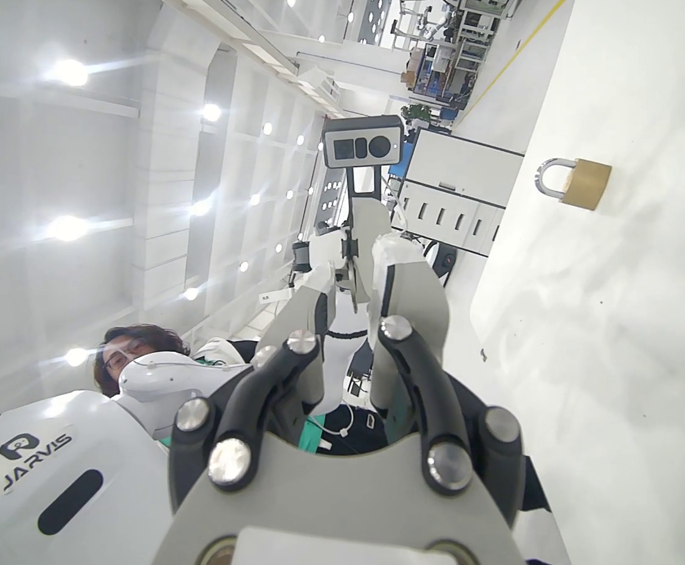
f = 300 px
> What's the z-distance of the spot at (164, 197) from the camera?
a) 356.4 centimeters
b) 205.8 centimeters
a
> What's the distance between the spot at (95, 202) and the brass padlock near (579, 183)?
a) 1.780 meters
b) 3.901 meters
b
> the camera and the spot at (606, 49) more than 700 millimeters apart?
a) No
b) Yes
a
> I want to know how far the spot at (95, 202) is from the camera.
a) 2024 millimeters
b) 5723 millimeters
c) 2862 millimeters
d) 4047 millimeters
c
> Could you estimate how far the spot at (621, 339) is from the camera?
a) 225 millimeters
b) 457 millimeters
a
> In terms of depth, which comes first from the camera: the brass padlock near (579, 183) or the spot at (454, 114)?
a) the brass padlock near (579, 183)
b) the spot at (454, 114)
a
